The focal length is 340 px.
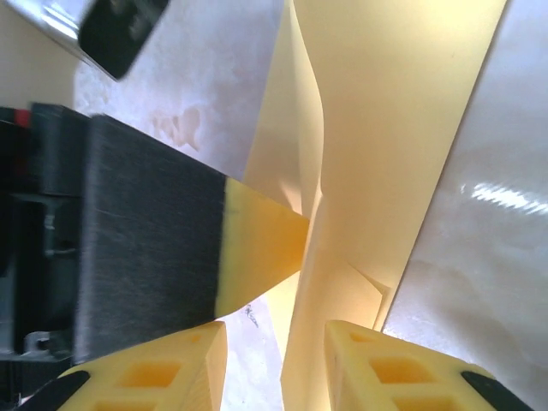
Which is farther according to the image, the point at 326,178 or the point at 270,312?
the point at 270,312

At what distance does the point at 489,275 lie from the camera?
0.09 metres

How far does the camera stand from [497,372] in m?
0.09

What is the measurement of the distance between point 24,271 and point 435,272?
11.1cm

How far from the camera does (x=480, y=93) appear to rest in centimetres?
9.4

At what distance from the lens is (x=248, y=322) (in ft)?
0.56

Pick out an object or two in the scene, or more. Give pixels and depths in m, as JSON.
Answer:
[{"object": "paper", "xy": [385, 128], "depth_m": 0.115}]

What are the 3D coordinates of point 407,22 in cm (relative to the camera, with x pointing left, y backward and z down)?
(-4.4, -11.0, -6.1)

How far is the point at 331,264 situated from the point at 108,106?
1.066 ft

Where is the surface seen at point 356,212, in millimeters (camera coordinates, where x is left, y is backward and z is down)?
(-30, -124, 1)

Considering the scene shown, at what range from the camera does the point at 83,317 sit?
0.07m

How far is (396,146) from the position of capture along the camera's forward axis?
4.42 inches

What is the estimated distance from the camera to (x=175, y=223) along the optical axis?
75 millimetres

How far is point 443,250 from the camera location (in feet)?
0.33

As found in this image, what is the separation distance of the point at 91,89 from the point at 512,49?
1.450 ft

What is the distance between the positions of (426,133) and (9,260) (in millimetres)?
118

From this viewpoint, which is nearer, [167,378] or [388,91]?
[167,378]

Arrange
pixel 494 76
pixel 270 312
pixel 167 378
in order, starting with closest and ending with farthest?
pixel 167 378, pixel 494 76, pixel 270 312
